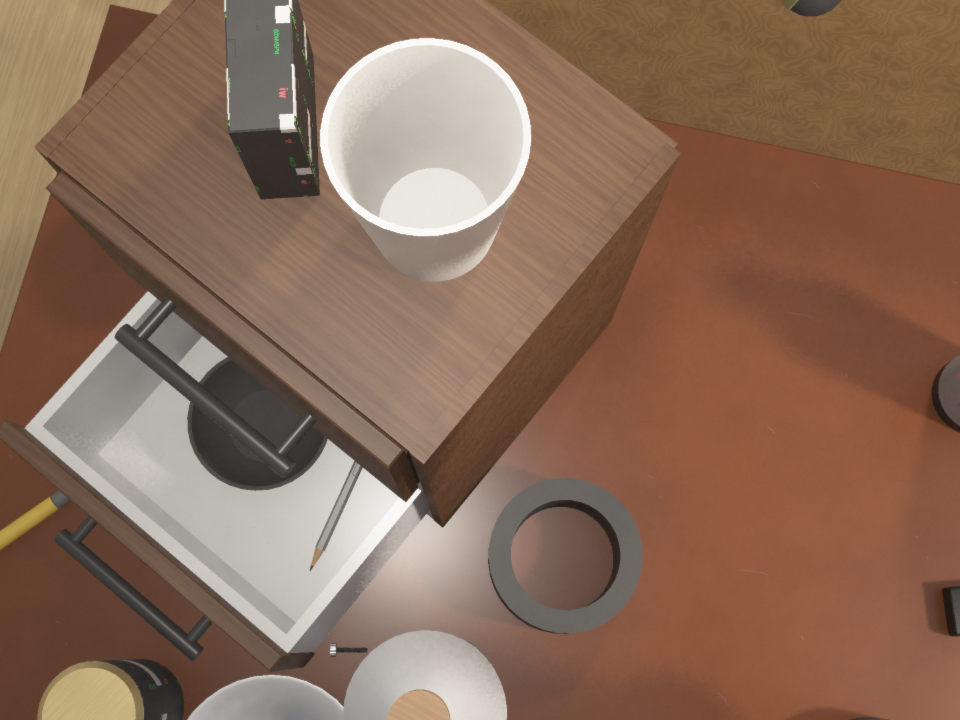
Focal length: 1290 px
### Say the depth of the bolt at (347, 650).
0.917 meters.

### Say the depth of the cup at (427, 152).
0.620 meters.

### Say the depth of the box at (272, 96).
0.555 meters.

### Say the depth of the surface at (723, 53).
1.351 meters.

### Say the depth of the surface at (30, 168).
1.899 meters.

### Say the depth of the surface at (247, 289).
0.626 meters.

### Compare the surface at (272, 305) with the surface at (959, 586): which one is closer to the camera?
The surface at (272, 305).

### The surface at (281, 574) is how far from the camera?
0.923 meters.

